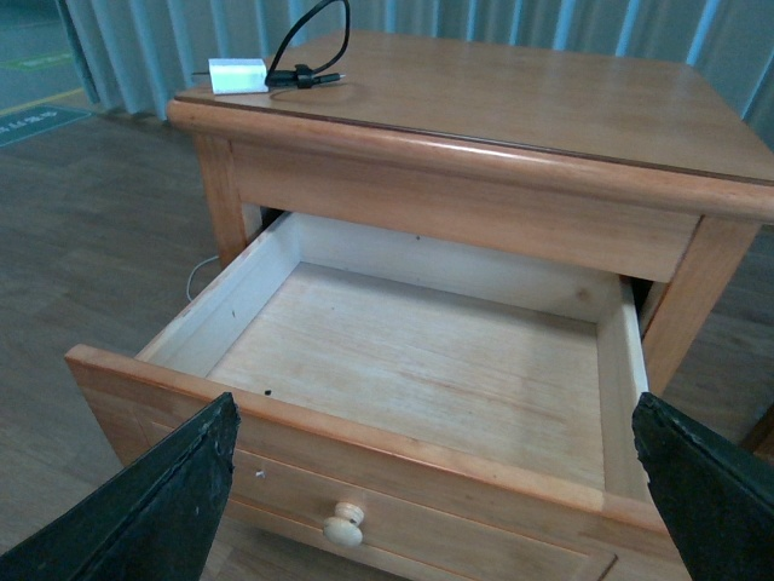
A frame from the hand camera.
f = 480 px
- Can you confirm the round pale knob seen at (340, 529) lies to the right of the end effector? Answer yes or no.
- no
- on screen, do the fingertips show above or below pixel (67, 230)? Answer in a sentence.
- The fingertips appear below pixel (67, 230) in the shot.
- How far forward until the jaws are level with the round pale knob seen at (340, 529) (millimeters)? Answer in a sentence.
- The remaining forward travel before the fingers are even with the round pale knob seen at (340, 529) is 92 millimeters.
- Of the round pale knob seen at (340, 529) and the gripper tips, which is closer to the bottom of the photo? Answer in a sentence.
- The round pale knob seen at (340, 529) is nearer the bottom of the photo than the gripper tips.
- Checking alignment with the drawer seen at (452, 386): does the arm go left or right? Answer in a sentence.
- The drawer seen at (452, 386) lies to the gripper's right.
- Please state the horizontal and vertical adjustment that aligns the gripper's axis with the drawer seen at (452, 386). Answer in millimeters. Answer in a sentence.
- To line the gripper up with the drawer seen at (452, 386) in its own frame, it should move 47 millimeters to the right and 207 millimeters down.
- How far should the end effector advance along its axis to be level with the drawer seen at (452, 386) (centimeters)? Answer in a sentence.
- To be level with the drawer seen at (452, 386), the gripper must still advance 24.6 centimeters.
